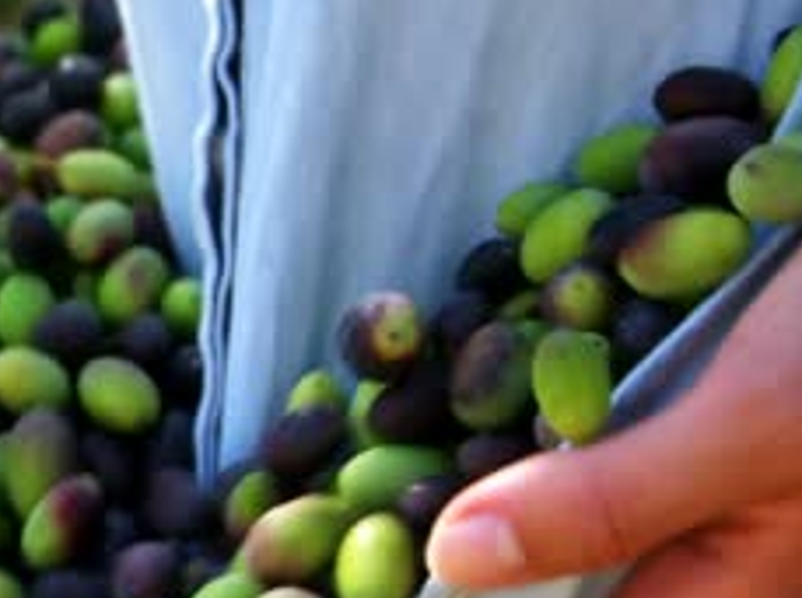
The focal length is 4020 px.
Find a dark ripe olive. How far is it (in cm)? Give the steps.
Location: (698, 155)
Edges: (639, 180), (761, 127)
Size in pixels = sqrt((761 - 639)**2 + (180 - 127)**2) = 133 px
Actual size ~ 2.1 cm
Depth = focal length * actual size / size in pixels = 4020 * 2.1 / 133 = 63.5 cm
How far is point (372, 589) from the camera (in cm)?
61.1
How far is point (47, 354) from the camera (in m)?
0.700
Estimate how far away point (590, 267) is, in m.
0.631
